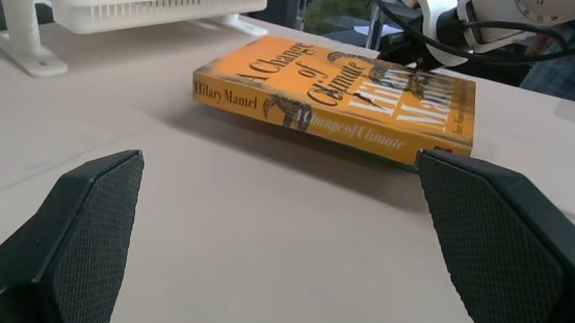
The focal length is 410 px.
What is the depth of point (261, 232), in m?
0.288
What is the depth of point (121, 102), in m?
0.451
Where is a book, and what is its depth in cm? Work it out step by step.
Position in the image: (389, 110)
Edge pixels: (199, 68), (474, 130)
Apparent size = sqrt((474 - 199)^2 + (130 - 68)^2) = 282 px
Physical size ≈ 24.2 cm
Depth = focal length * physical size / apparent size = 410 * 24.2 / 282 = 35.2 cm
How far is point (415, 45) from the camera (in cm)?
43.3
